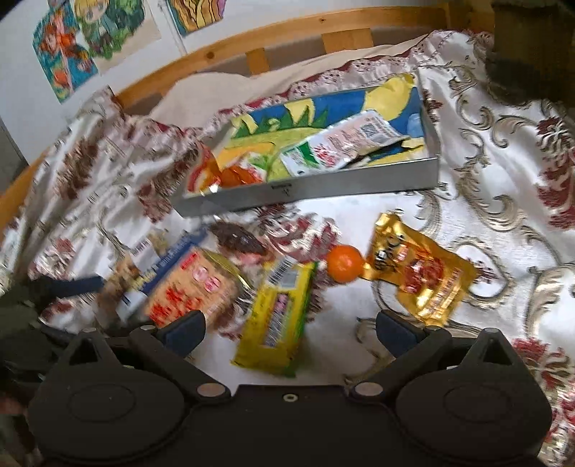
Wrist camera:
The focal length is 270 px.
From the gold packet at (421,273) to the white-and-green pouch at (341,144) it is 198 millimetres.
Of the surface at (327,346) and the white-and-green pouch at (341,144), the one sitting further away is the white-and-green pouch at (341,144).
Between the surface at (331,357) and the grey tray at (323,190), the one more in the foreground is the surface at (331,357).
